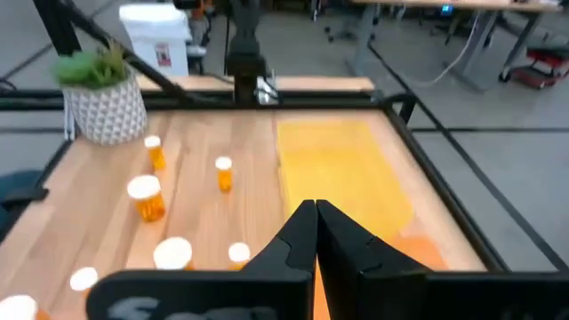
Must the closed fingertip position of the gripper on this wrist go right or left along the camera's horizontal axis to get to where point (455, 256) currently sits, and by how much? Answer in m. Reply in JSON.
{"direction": "right", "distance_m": 0.257}

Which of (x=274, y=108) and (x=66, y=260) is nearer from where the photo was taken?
(x=66, y=260)

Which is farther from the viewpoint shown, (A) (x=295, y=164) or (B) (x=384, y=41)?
(B) (x=384, y=41)

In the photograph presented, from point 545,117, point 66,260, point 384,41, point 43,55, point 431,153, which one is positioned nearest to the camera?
point 66,260

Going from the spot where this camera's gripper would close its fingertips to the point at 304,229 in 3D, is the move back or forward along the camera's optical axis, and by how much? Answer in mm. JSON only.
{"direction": "back", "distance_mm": 31}

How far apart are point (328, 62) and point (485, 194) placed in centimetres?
199.3

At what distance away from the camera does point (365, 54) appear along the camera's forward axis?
297.5cm

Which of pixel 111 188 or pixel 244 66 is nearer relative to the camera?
pixel 111 188

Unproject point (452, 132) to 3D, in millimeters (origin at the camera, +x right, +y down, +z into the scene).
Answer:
(1281, -222, 2202)

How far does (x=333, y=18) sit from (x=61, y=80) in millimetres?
4112

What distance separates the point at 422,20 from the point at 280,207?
16.083ft

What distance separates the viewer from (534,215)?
1644mm

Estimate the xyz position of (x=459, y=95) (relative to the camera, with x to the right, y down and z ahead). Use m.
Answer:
(1.623, -0.618, 2.672)

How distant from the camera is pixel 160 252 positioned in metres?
0.35

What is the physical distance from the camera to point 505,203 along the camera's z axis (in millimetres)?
1678

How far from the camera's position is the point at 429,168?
581 mm

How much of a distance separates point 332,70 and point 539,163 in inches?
72.96

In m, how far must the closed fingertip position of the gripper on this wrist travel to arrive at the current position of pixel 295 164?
0.48

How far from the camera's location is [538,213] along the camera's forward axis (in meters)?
1.65

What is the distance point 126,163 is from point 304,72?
2536 mm

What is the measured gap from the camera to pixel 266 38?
3.51 meters

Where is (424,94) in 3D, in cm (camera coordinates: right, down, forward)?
(127.4, -61.4, 262.8)

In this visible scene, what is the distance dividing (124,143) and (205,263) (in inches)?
13.45

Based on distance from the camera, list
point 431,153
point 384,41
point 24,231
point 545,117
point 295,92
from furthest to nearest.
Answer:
1. point 384,41
2. point 545,117
3. point 431,153
4. point 295,92
5. point 24,231

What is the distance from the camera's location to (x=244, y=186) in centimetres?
53.4

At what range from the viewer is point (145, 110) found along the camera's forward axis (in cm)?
62.6

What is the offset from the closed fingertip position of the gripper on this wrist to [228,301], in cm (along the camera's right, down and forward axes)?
(-1.8, -0.1, -7.3)
